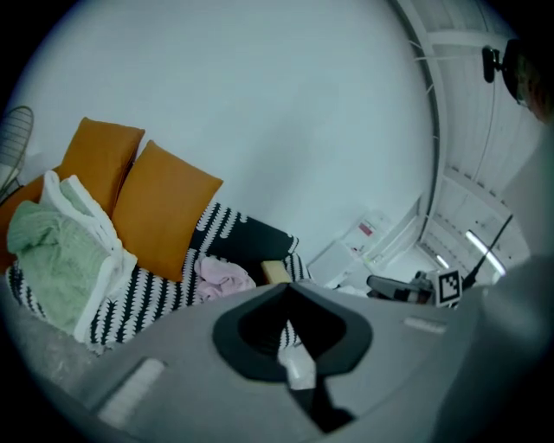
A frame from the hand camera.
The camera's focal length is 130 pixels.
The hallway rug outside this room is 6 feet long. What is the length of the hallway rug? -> The hallway rug is 6 feet long.
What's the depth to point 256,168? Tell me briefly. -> Maybe 773 mm.
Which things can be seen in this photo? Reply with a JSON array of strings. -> ["cushions", "green and white fabric", "pink cloth", "black and white patterned fabric", "gripper", "black and white square marker", "white wall", "ceiling lights"]
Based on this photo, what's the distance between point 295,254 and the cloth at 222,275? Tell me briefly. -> Estimated: 702 mm.
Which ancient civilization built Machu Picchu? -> Machu Picchu was built by the Inca civilization.
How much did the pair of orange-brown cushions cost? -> The photo doesn't show what the cushions cost, so I can't tell.
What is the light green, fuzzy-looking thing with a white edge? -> It looks like a soft blanket or similar piece of fabric.
